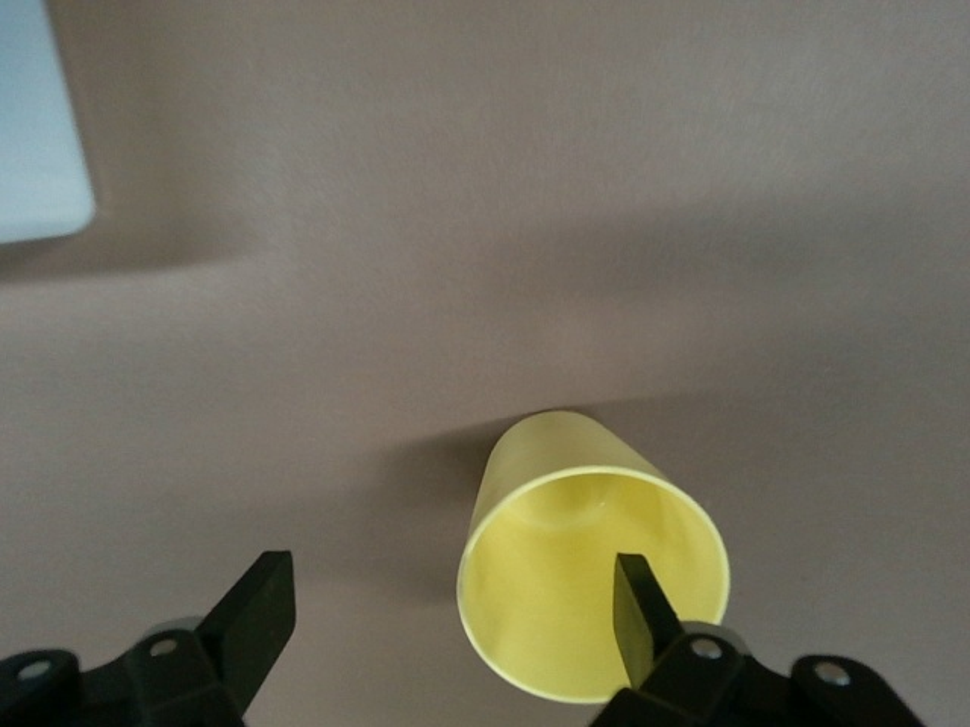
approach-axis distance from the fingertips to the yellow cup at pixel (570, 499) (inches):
3.0
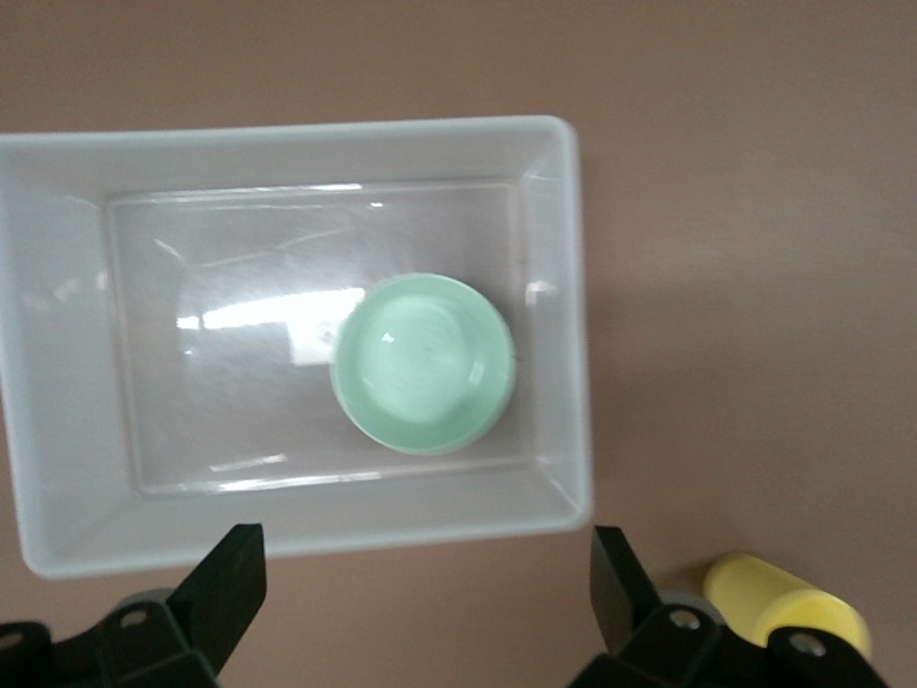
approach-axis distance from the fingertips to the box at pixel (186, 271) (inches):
9.4
